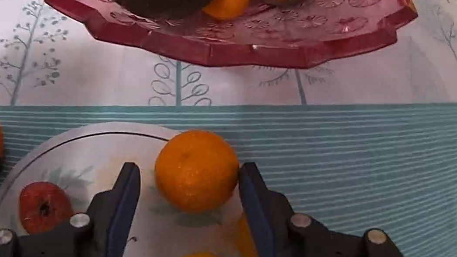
- To be placed on the orange at pixel (196, 168), does the white plate at pixel (152, 249) have to go down or up in the frame?
- up
- Quick one: the orange at pixel (196, 168) narrower than 0.07 meters? (yes/no)
- yes
- Say right or left: which way should the white plate at pixel (152, 249) move to be centred horizontally in this photo?
- right
